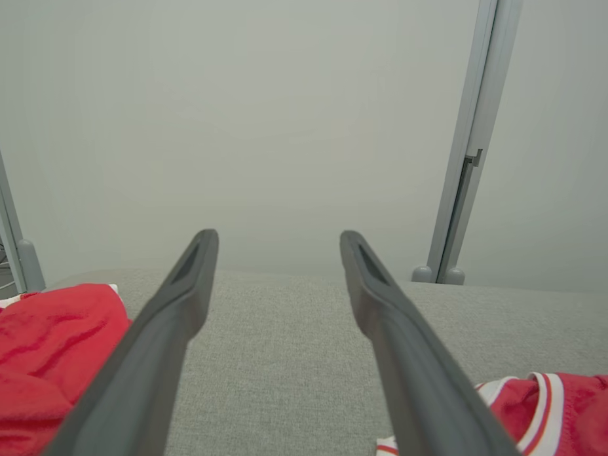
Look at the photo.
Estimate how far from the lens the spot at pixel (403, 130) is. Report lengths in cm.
62
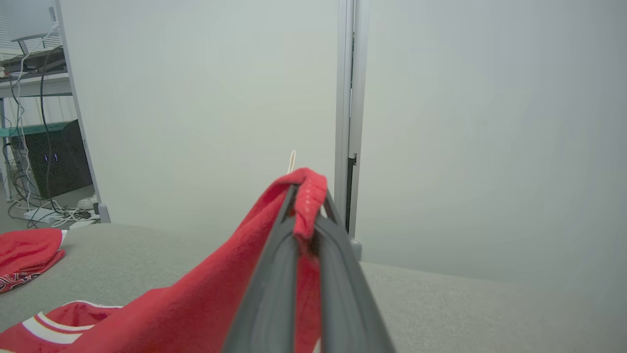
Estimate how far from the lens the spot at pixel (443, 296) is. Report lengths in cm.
34
